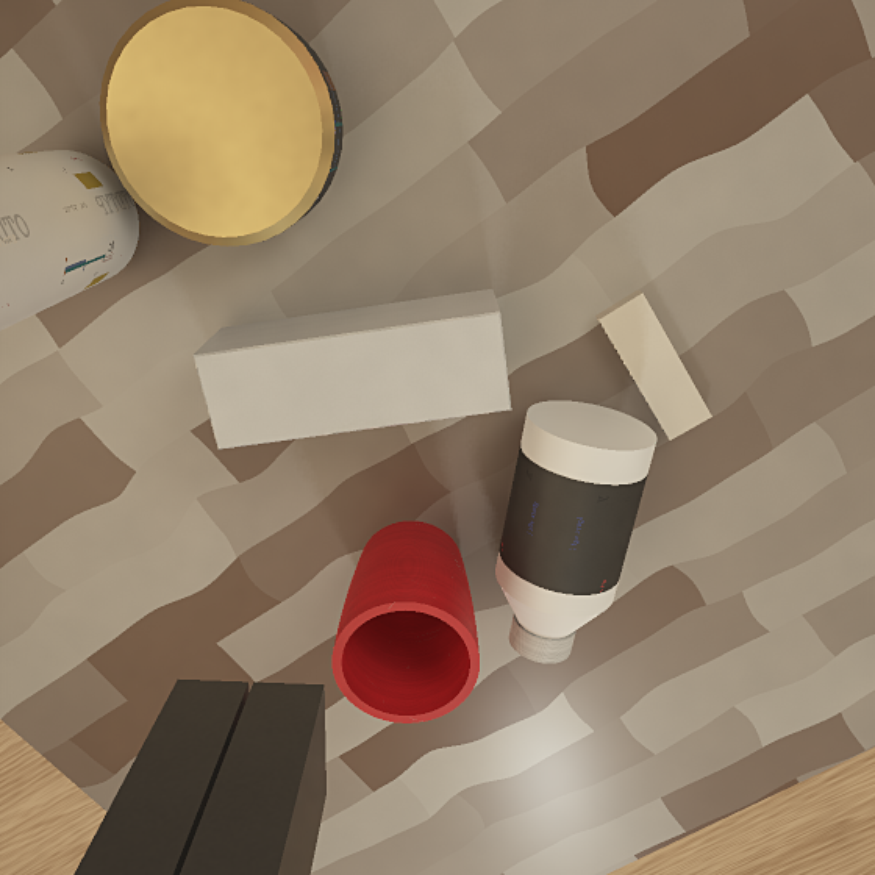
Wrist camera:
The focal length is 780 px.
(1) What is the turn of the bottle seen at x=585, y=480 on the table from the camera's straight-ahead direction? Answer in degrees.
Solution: 8°
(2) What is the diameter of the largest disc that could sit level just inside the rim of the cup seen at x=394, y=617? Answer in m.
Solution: 0.052 meters
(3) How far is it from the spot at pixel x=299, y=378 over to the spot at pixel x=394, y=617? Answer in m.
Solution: 0.141 meters
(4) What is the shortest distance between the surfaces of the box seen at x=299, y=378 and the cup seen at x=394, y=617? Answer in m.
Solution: 0.062 meters
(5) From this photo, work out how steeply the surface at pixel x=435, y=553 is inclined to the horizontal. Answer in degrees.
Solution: 86°
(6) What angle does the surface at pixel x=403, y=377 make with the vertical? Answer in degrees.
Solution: 90°
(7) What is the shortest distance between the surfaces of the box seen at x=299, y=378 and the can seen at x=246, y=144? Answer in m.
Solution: 0.036 meters
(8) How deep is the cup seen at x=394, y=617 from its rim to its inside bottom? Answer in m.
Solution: 0.070 meters
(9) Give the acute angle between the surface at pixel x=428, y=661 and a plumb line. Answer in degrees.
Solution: 3°
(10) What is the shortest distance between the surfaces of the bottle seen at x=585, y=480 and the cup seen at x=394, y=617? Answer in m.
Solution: 0.013 meters
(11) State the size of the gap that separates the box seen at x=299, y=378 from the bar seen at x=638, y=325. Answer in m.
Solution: 0.043 meters
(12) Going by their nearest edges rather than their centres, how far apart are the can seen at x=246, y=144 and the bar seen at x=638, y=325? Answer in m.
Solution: 0.125 meters
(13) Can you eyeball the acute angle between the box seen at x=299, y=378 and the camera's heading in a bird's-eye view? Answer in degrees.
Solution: 82°
